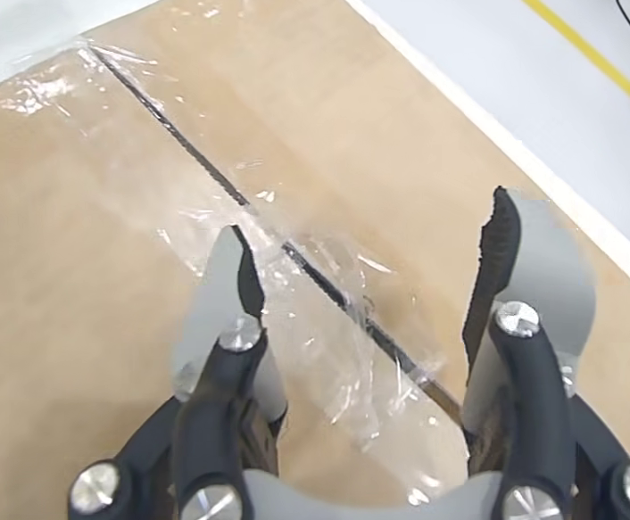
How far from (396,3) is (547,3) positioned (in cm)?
80.2

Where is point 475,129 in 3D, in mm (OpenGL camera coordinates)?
(80, 67, -206)

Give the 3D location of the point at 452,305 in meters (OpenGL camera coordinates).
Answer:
(0.057, -0.020, -0.179)

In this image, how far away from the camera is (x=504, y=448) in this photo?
67 mm

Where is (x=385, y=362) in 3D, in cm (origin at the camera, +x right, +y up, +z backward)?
(2.6, -4.0, -16.6)

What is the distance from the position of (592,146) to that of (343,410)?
1.67 m

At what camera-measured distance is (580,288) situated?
8.3cm

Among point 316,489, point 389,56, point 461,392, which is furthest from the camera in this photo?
point 389,56

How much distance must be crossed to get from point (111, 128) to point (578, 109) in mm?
1757

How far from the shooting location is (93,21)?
1.176ft

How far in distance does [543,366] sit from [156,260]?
0.13m

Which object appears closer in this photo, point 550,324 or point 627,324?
point 550,324

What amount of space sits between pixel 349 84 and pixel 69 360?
0.507 feet

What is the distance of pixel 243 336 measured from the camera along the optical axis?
0.304 ft

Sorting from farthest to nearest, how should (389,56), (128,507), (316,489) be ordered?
(389,56), (316,489), (128,507)

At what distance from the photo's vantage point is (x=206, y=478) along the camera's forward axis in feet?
0.23

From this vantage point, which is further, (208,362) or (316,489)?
(316,489)

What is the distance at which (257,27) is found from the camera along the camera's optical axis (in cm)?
19.7

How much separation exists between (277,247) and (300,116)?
6.2 centimetres

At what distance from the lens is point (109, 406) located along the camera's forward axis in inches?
5.64

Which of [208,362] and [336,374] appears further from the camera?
[336,374]

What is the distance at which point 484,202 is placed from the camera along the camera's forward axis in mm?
196

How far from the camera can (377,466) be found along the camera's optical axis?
0.15 meters
